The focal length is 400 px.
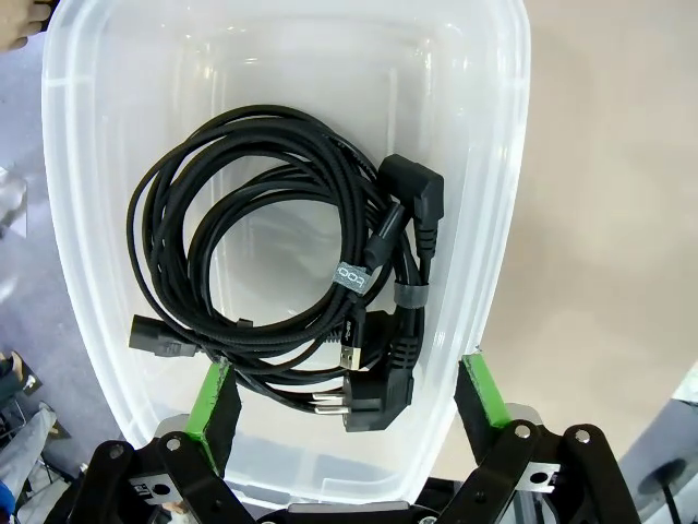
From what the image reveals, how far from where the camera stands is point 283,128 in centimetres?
20.2

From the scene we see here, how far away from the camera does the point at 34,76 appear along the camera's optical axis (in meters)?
1.092

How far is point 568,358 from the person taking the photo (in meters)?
0.303

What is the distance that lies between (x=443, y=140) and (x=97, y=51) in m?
0.208

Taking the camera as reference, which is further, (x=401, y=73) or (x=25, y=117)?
(x=25, y=117)

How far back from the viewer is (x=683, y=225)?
23.6 centimetres

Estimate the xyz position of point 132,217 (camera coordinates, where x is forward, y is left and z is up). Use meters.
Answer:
(0.198, 0.120, 0.029)

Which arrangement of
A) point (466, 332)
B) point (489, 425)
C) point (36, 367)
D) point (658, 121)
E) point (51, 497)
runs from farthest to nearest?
point (51, 497) → point (36, 367) → point (658, 121) → point (466, 332) → point (489, 425)

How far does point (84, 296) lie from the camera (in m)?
0.190

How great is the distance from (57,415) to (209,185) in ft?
9.334

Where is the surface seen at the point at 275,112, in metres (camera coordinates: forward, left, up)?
(0.218, 0.042, 0.092)

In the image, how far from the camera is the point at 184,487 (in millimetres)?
76

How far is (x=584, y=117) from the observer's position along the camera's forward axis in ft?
0.715

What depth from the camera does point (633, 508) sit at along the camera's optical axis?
6.2cm

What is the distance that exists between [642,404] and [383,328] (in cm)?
33.0

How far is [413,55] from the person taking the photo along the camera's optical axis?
21.2 cm

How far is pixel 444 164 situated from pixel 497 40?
0.423ft

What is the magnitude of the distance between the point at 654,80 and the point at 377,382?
0.923ft

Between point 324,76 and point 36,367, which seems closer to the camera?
point 324,76

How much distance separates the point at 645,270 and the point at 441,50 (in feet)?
0.765

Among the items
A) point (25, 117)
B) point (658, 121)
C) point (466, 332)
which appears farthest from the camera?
point (25, 117)

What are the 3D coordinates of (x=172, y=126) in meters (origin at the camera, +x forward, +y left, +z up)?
(0.227, 0.112, 0.092)
